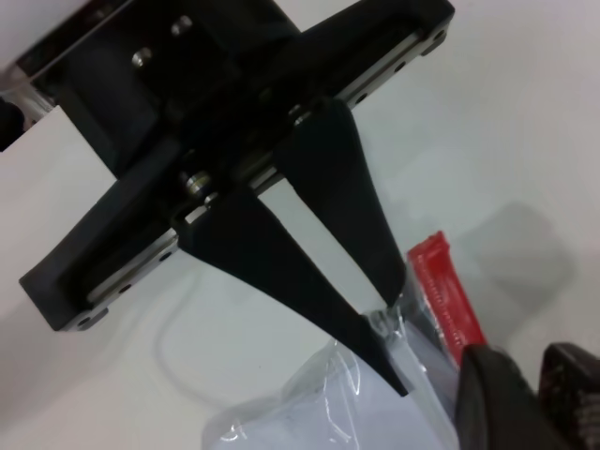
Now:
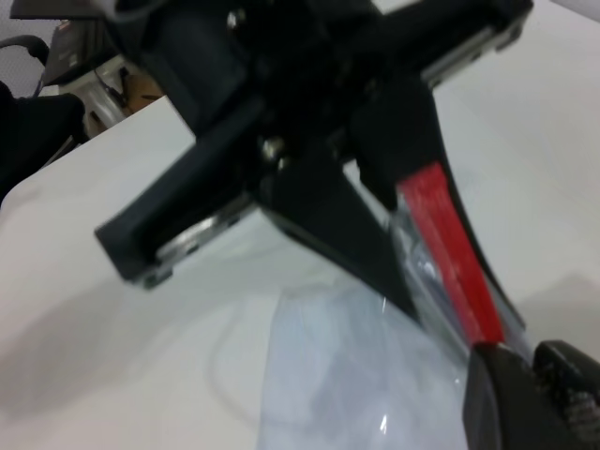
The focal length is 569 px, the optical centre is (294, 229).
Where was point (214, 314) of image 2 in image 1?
[183, 307]
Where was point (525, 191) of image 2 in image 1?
[515, 109]
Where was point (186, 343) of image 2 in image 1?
[156, 345]
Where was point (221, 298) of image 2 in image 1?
[189, 287]
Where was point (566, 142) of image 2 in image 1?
[552, 46]
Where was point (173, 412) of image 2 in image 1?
[152, 427]
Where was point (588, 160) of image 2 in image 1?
[581, 62]
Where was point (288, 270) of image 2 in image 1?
hidden
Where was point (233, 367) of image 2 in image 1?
[213, 364]
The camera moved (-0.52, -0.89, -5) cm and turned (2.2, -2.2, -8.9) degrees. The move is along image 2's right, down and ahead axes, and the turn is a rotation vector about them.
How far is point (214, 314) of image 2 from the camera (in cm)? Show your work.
In image 1: (183, 307)
Lens distortion: small
Without the rotation = (183, 307) rotated by (-2.2, 2.2, 8.9) degrees = (193, 312)
Parallax in x = 193 - 214 = -21 px
Pixels from centre = 193 - 294 = -101 px
Depth = (focal length · move right - pixels from centre · move ahead) / parallax = (569 · (-0.52) - (-101) · (-5)) / (-21) = (-295.88 - 505) / (-21) = -800.88 / (-21) = 38.1 cm
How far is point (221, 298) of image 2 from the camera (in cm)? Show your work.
In image 1: (189, 287)
Lens distortion: small
Without the rotation = (189, 287) rotated by (-2.2, 2.2, 8.9) degrees = (202, 293)
Parallax in x = 202 - 221 = -19 px
Pixels from centre = 202 - 294 = -92 px
Depth = (focal length · move right - pixels from centre · move ahead) / parallax = (569 · (-0.52) - (-92) · (-5)) / (-19) = (-295.88 - 460) / (-19) = -755.88 / (-19) = 39.8 cm
